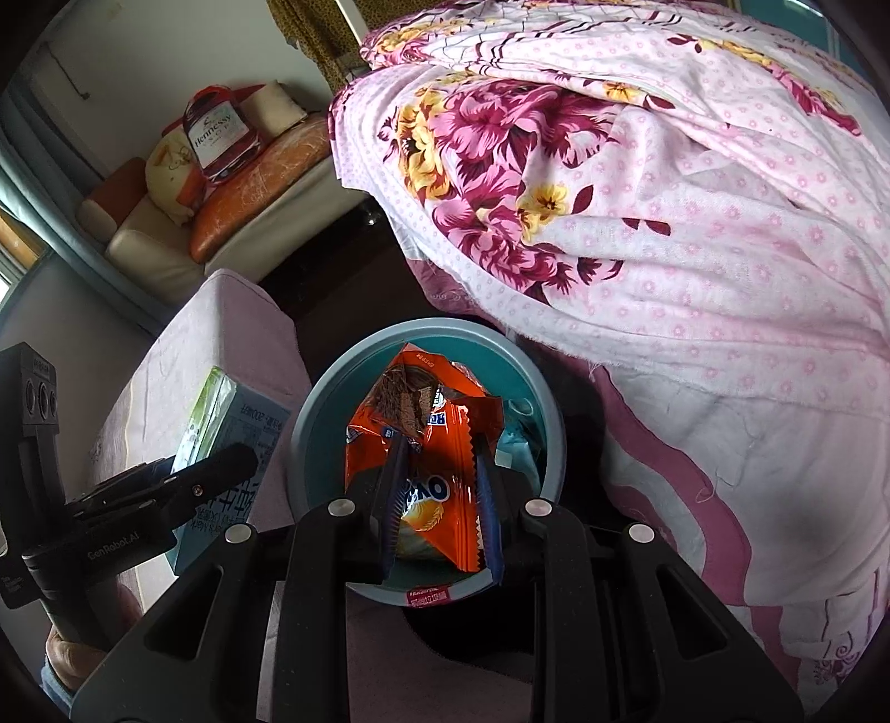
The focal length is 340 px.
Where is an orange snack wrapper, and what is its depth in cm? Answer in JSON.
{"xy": [418, 382], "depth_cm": 14.7}
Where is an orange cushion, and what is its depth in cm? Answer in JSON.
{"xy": [298, 149], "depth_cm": 88.3}
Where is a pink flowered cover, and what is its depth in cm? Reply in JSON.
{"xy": [659, 189], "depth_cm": 11.8}
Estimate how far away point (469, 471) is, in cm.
11.1
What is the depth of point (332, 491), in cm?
30.7
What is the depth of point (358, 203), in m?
1.093
